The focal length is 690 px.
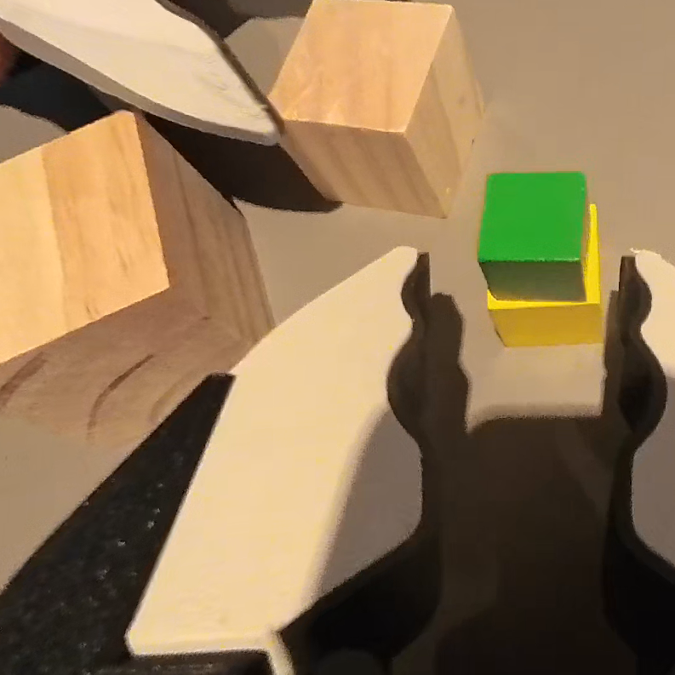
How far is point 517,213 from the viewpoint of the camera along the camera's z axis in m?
0.129

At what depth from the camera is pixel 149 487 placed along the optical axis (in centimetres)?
8.4

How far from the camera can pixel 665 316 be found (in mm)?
94

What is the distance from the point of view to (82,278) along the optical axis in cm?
15.7

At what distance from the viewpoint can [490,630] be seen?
0.481 ft

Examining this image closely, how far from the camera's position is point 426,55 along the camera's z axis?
161 millimetres

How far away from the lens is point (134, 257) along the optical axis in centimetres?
15.4
